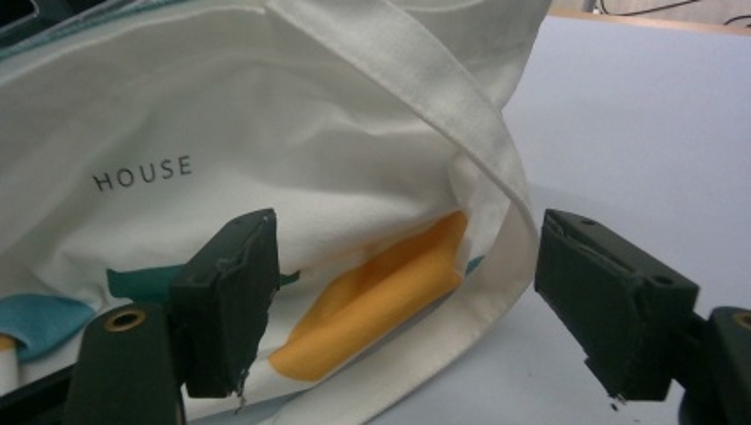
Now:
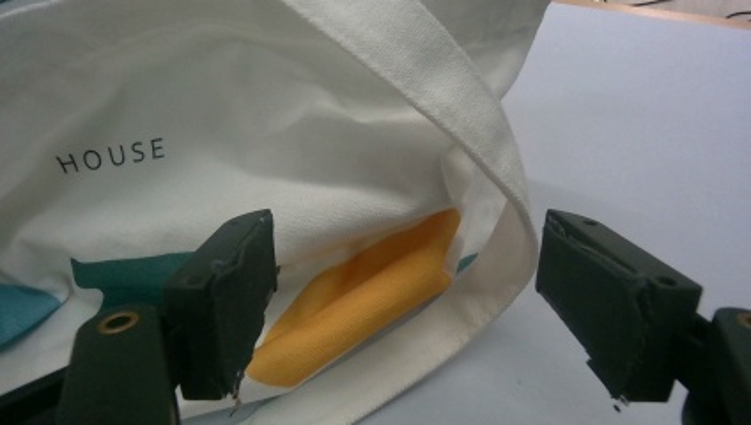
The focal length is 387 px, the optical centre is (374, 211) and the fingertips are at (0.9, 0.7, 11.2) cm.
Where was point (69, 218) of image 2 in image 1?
[106, 231]
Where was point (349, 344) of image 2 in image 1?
[369, 340]
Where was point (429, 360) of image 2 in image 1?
[443, 355]
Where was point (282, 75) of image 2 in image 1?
[300, 95]
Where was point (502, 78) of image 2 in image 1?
[502, 90]
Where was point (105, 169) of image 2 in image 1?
[137, 185]
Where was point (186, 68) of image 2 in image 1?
[214, 92]
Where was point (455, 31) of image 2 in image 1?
[456, 49]
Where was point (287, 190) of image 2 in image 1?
[306, 198]
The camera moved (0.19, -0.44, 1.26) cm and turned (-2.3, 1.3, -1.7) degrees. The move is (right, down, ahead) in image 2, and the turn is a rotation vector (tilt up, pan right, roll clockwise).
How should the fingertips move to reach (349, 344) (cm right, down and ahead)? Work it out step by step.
In image 1: (369, 340)
Lens distortion: small
Corrected for the turn = (369, 340) rotated by (2.3, -1.3, 1.7) degrees = (357, 323)
Parallax in y = 323 - 344 = -21 px
Pixels from centre = 323 - 211 = 112 px
Depth = (focal length * move down - pixels from centre * move ahead) / parallax = (387 * (-0.44) - 112 * 1.26) / (-21) = (-170.28 - 141.12) / (-21) = -311.4 / (-21) = 14.8 cm
Right of the camera = (x - centre x) * depth / focal length = (349 - 374) * 14.8 / 387 = -1.0 cm
Down from the camera = (y - centre y) * depth / focal length = (344 - 211) * 14.8 / 387 = 5.1 cm
From the fingertips = (right, down, depth) - fingertips = (-1.0, 5.1, 14.8) - (0.9, 0.7, 11.2) = (-1.9, 4.4, 3.6) cm
Between the fingers? no
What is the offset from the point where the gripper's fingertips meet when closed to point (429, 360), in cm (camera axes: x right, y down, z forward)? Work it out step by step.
In image 1: (443, 355)
Lens distortion: small
Corrected for the turn = (443, 355) rotated by (2.3, -1.3, 1.7) degrees = (429, 339)
Parallax in y = 339 - 360 = -21 px
Pixels from centre = 339 - 211 = 128 px
Depth = (focal length * move down - pixels from centre * move ahead) / parallax = (387 * (-0.44) - 128 * 1.26) / (-21) = (-170.28 - 161.28) / (-21) = -331.56 / (-21) = 15.8 cm
Right of the camera = (x - centre x) * depth / focal length = (429 - 374) * 15.8 / 387 = 2.2 cm
Down from the camera = (y - centre y) * depth / focal length = (360 - 211) * 15.8 / 387 = 6.1 cm
From the fingertips = (right, down, depth) - fingertips = (2.2, 6.1, 15.8) - (0.9, 0.7, 11.2) = (1.3, 5.4, 4.6) cm
Between the fingers? no
